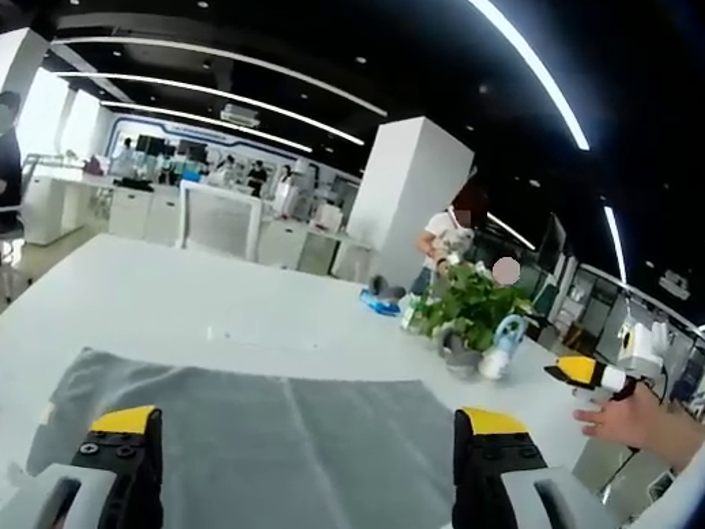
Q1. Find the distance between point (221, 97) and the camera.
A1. approximately 4.70m

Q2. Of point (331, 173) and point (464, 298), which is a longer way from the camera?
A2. point (331, 173)

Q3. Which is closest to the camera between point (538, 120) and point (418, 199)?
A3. point (538, 120)

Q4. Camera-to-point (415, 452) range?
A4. approximately 0.39m

